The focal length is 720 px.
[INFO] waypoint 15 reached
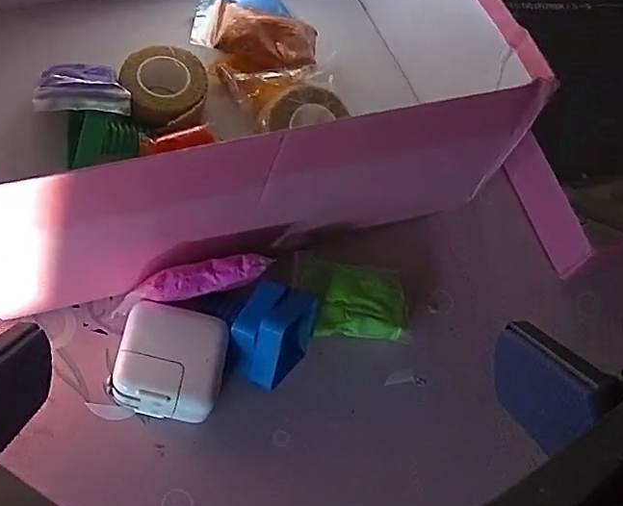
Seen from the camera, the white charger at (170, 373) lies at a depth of 11.6 inches.
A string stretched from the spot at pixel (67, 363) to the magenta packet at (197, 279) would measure 2.9 inches.
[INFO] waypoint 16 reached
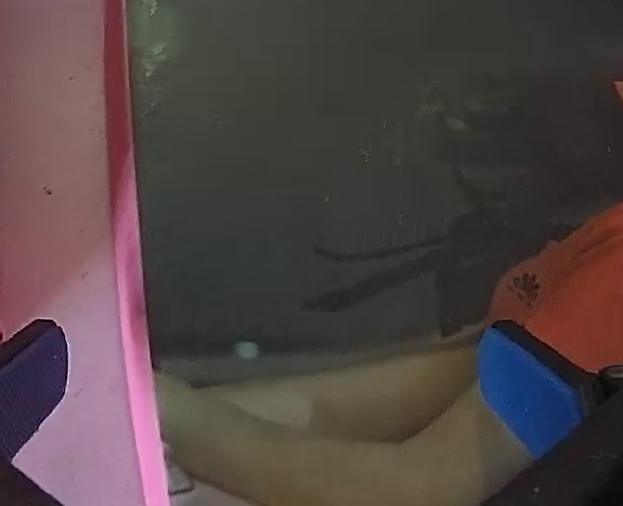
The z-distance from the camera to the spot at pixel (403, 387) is 6.4 inches.
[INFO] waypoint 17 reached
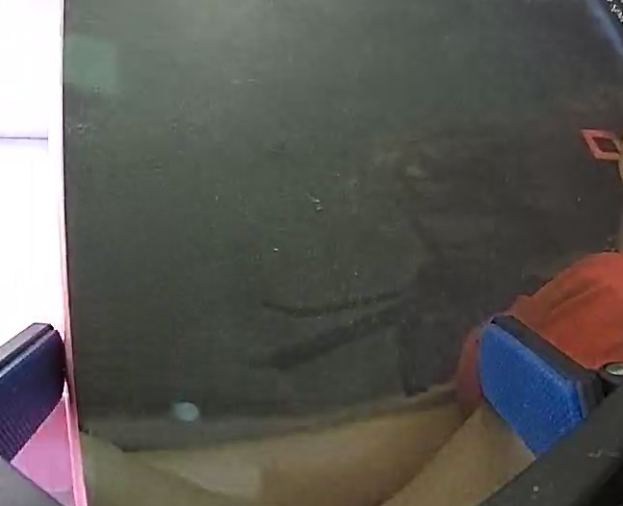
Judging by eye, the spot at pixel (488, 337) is 5.6 inches from the camera.
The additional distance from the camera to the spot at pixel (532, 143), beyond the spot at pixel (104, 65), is 1.1 inches.
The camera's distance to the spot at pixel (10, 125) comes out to 14.6 inches.
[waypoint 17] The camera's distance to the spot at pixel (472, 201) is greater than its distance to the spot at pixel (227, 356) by 1.5 inches.
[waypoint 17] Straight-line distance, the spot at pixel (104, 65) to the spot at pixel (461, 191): 3.8 inches.
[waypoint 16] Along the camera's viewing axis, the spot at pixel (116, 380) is 7.2 inches out.
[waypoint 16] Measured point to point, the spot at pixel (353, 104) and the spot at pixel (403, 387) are 3.0 inches apart.
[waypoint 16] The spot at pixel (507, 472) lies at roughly 6.3 inches from the camera.
